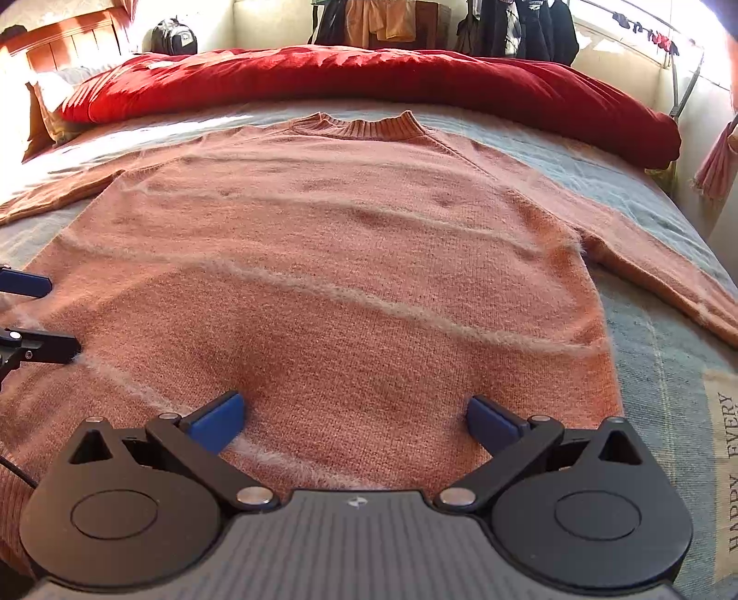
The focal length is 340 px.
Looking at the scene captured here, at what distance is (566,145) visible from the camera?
1.615ft

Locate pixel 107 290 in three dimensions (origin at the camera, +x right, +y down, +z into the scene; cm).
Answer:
(-16.9, -1.9, 18.8)

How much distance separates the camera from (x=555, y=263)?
207 millimetres

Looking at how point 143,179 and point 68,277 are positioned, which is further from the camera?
point 143,179

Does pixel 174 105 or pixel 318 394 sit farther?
pixel 174 105

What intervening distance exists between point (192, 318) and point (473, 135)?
0.459 meters

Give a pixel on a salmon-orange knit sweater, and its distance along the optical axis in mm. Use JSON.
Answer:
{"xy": [323, 259], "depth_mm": 200}

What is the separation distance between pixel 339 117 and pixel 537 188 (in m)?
0.340

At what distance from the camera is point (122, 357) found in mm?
152

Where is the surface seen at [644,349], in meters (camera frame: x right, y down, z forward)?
(0.192, 0.020, 0.170)

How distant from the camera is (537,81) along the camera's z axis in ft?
1.670

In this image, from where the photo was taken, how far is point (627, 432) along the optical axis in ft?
0.219

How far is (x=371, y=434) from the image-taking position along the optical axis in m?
0.134

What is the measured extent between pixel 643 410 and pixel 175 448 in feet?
0.725

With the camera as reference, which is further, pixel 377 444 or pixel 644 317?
pixel 644 317

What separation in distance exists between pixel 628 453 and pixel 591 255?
0.214 metres

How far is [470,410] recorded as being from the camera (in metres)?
0.135

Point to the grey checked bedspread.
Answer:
(660, 369)

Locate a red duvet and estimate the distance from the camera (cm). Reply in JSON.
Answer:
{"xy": [369, 79], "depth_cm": 55.7}

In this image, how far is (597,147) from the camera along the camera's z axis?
53.0cm
